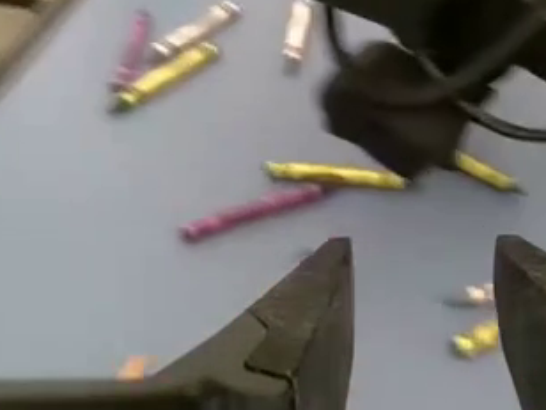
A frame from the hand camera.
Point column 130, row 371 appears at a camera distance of 27.7 centimeters.
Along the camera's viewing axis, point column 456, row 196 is 33.7 centimeters out.
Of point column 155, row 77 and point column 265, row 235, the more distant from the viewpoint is point column 155, row 77.
